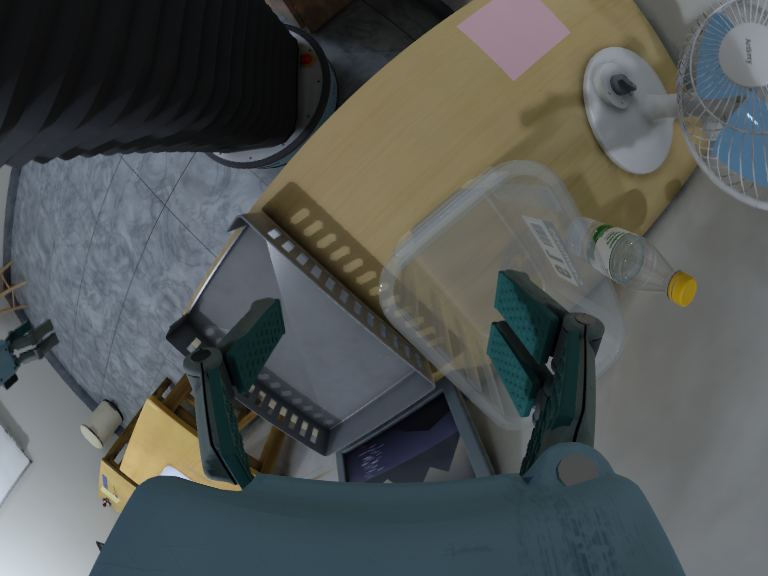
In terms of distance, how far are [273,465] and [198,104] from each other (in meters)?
0.913

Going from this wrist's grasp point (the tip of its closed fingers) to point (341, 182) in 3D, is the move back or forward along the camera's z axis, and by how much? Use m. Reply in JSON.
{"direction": "forward", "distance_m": 0.232}

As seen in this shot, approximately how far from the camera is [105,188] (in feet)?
3.337

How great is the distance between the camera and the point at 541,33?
268mm

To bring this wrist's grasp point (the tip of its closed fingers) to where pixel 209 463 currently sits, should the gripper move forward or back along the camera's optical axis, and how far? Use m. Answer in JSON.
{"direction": "back", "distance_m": 0.074}

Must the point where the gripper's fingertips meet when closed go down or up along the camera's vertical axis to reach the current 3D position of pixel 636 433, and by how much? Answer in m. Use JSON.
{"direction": "down", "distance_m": 0.144}

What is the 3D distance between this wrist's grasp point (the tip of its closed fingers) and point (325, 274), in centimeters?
27.1

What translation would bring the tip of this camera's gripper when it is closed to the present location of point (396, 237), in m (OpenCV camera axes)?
(0.015, -0.082, 0.259)

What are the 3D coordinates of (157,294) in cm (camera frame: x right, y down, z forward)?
(-116.9, 3.4, 124.3)

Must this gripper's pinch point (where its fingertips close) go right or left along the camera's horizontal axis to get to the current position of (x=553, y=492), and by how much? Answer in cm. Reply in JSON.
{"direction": "right", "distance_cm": 2.3}

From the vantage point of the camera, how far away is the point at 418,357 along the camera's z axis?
17.30 inches

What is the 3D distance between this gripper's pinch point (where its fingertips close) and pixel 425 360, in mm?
335

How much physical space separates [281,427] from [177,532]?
0.495 metres

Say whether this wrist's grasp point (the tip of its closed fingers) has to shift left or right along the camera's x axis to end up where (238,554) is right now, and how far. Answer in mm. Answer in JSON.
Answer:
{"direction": "left", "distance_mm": 19}

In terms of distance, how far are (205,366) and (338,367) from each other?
1.299ft

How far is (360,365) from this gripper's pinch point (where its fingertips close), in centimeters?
35.2

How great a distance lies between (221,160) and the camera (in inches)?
31.34

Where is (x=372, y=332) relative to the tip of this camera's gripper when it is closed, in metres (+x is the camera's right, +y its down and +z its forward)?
(-0.016, 0.039, 0.240)

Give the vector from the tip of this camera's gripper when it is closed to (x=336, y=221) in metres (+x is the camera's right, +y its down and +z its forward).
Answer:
(-0.063, -0.102, 0.251)

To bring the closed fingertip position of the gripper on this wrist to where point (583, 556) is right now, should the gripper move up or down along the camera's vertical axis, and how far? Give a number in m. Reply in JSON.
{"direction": "down", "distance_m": 0.016}
